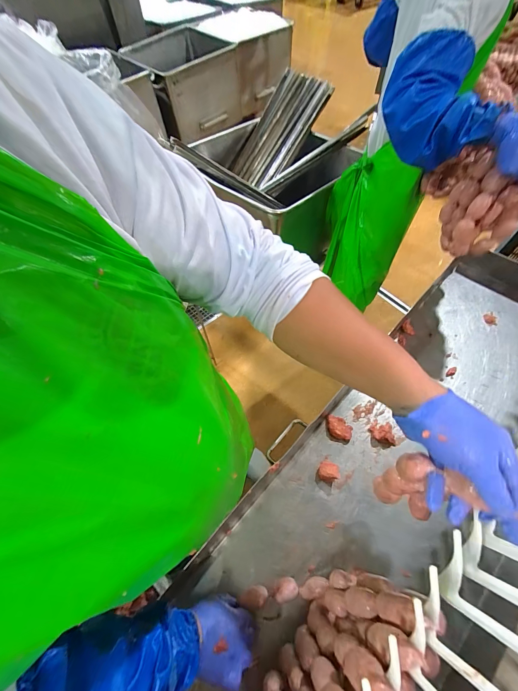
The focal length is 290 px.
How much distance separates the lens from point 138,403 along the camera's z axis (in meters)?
0.218

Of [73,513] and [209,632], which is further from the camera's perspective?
[209,632]

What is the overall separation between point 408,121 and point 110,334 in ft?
2.439

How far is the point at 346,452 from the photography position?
0.669 m

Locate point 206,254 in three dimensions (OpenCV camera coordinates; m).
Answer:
(-0.048, -0.082, 0.263)

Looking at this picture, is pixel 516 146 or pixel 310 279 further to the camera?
pixel 516 146

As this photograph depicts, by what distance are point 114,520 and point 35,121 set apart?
25.1 centimetres

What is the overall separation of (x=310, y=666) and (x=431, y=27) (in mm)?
1111

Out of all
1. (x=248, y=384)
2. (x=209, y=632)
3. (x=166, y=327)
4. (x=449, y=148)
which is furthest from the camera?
(x=248, y=384)

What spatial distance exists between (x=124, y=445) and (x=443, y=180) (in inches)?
42.40

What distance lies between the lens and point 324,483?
0.633m

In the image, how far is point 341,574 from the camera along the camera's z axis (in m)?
0.438

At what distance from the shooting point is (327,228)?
1.298m

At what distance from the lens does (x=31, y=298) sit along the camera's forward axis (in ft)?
0.501

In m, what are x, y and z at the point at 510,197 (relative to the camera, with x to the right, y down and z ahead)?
(0.529, -0.312, 0.612)

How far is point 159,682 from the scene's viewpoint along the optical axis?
34.9 cm

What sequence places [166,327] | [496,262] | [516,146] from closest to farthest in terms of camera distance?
[166,327]
[516,146]
[496,262]

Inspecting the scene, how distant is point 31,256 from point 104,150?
0.085m

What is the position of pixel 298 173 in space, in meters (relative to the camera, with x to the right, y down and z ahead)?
(0.189, -0.824, 1.397)

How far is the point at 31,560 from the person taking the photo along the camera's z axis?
0.544 ft

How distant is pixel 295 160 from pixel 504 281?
1.032 meters

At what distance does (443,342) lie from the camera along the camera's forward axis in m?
0.790

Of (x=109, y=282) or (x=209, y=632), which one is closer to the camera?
(x=109, y=282)
